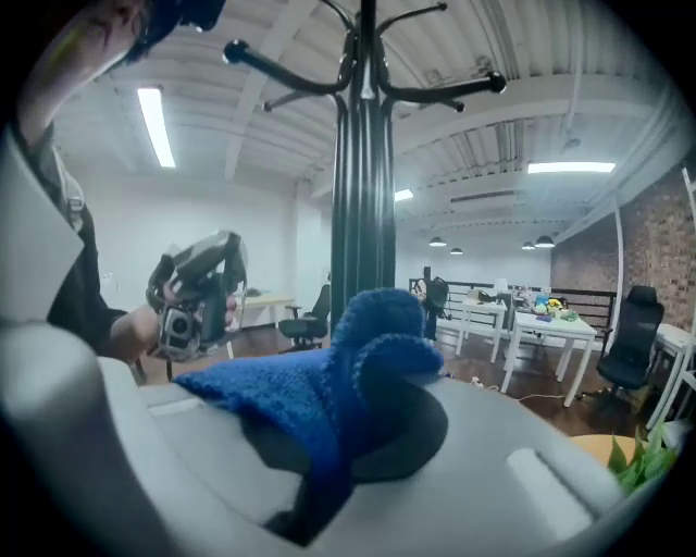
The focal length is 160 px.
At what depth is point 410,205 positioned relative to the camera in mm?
4065

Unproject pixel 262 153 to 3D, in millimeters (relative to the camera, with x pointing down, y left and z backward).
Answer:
(-1961, 1435, -2124)

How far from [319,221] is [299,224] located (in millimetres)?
463

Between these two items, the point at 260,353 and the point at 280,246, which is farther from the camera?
the point at 280,246

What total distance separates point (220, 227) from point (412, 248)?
5847 millimetres

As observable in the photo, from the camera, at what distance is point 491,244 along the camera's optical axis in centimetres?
449.8

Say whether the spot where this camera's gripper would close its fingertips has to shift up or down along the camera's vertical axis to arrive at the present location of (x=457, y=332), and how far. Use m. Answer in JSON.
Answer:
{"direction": "down", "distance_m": 1.143}

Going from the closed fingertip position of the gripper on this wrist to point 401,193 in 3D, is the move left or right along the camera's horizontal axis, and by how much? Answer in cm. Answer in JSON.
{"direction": "right", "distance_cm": 80.4}

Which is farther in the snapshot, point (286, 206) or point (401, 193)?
point (286, 206)

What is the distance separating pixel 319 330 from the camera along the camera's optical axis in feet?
7.080

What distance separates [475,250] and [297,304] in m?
5.876

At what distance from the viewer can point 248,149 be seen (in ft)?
6.384

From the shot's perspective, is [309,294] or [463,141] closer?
[463,141]

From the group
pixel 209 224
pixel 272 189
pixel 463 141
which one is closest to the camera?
pixel 463 141

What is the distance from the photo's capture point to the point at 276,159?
2325 mm

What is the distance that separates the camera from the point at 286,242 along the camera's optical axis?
3130 millimetres

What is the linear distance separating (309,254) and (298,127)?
2.207m

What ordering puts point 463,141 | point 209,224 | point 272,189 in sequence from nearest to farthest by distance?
point 463,141 < point 209,224 < point 272,189

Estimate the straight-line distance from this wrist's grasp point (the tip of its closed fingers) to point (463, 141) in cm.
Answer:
294.9

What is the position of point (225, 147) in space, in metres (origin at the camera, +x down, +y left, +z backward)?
(-1.905, 1.876, -1.724)

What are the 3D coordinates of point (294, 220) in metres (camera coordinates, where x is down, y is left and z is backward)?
(-1.094, 1.143, -3.119)

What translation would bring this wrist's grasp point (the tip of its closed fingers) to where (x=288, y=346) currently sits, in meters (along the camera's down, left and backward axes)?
(1.097, 0.989, -2.308)

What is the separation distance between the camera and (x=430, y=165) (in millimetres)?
2427

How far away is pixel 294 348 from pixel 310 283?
56.60 inches

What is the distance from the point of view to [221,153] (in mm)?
1836

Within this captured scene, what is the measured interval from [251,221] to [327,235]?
166.7cm

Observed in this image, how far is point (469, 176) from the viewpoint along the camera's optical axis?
248.5 centimetres
